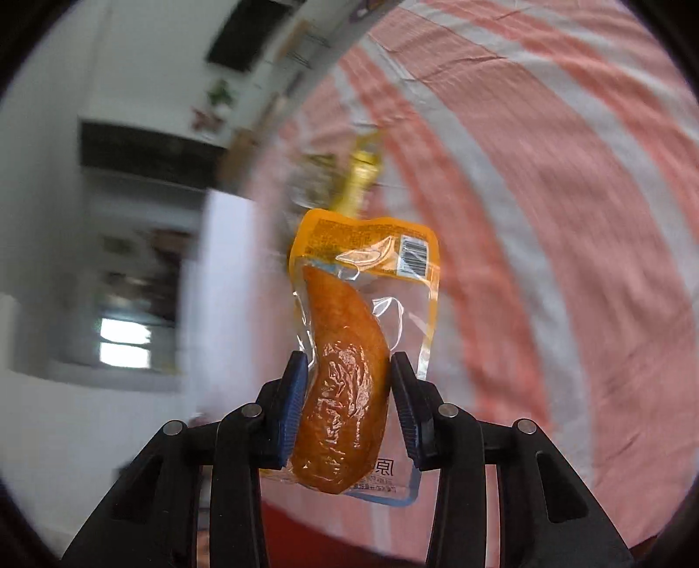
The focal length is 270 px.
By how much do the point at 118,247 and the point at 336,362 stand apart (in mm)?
4807

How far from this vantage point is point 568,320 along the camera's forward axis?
0.338 ft

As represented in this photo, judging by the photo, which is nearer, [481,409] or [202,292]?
[481,409]

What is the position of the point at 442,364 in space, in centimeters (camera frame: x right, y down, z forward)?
(6.4, 4.9, 16.3)

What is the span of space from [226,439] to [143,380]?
150.94 inches

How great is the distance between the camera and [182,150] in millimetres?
2430

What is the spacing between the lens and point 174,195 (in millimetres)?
3352

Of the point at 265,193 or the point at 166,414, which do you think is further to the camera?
the point at 166,414

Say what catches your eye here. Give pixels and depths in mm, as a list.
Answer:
- yellow packet [361, 174]: 228 mm
- blurred white box wall [227, 270]: 448 mm
- sausage packet [349, 363]: 104 mm

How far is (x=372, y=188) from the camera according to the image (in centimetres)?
23.4

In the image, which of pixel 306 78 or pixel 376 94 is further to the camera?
pixel 306 78

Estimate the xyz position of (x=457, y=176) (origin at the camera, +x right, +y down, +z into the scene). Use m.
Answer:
(0.079, -0.079, 0.165)

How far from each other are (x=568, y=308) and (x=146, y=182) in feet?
13.69

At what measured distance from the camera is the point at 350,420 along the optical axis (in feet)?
0.31

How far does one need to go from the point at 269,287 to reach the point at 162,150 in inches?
127.77

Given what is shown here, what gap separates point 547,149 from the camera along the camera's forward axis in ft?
0.37

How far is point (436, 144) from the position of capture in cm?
18.0

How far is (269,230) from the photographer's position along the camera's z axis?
41.7cm
